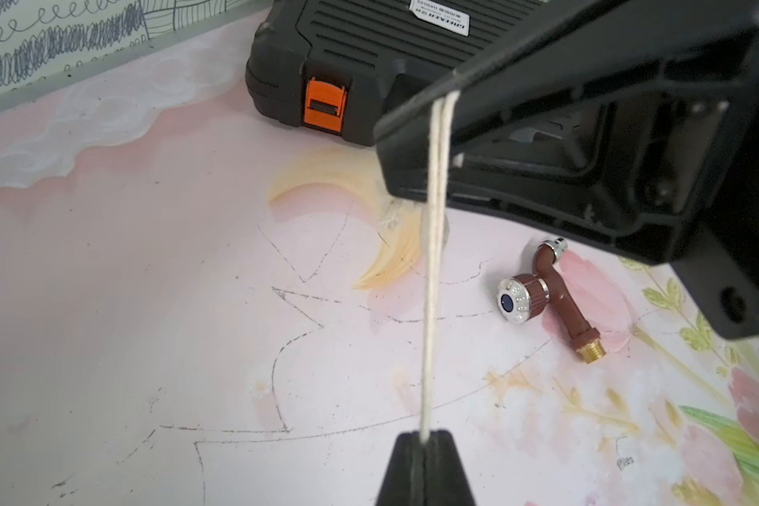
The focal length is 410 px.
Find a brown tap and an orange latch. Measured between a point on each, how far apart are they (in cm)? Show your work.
Brown tap: pixel (534, 290), depth ~ 35.6 cm
Orange latch: pixel (324, 96), depth ~ 38.1 cm
Difference in the image plane ~ 25.2 cm
Depth difference = 38.1 - 35.6 = 2.5 cm
Straight-line distance = sqrt(difference in the image plane**2 + depth difference**2) = sqrt(25.2**2 + 2.5**2) = 25.3 cm
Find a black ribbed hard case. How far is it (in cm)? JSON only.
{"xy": [341, 33], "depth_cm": 39.5}
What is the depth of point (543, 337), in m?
0.38
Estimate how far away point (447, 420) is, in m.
0.32
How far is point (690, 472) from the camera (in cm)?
35.0
